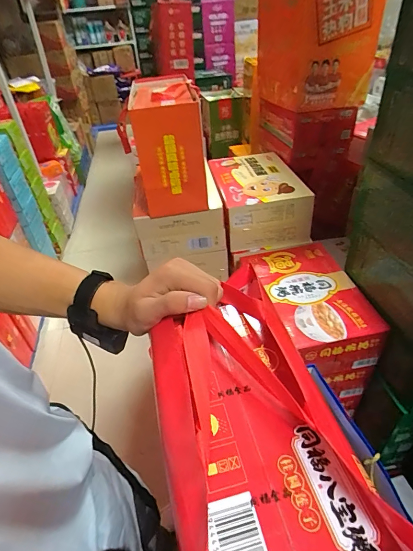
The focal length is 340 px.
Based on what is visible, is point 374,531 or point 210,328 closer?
point 374,531

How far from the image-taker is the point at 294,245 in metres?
1.049

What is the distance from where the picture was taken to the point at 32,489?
0.228 metres

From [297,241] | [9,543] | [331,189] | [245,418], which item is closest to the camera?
[9,543]

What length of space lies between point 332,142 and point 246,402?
1.100 metres

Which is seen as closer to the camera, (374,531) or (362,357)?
(374,531)

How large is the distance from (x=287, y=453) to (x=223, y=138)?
1795 millimetres

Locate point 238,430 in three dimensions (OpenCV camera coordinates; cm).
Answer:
(2.4, 11.7, 25.4)

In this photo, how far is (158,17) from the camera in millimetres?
1717

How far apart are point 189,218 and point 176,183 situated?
107 millimetres

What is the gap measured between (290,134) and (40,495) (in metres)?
1.184

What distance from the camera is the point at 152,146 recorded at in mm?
816

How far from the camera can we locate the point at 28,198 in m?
1.926

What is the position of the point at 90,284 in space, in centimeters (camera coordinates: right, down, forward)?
(-13.1, 1.1, 37.9)

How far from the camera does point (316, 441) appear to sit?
244 millimetres

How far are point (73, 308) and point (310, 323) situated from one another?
564mm

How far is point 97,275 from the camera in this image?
0.391 metres

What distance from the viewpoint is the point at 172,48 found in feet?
5.534

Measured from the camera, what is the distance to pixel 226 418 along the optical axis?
262mm

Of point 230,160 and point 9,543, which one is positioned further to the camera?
point 230,160

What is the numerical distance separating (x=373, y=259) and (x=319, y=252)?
18.8cm

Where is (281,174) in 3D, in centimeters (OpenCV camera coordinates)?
(24.1, -32.3, 107.7)

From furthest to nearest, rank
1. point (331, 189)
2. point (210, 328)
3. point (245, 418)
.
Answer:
point (331, 189) → point (210, 328) → point (245, 418)
